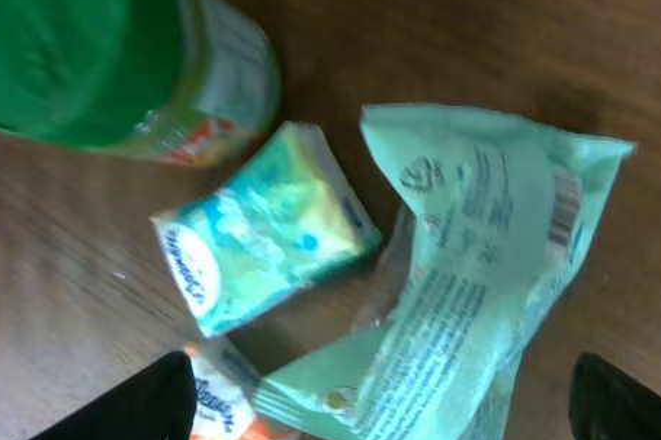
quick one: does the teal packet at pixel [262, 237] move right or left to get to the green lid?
left

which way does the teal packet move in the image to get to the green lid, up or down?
up

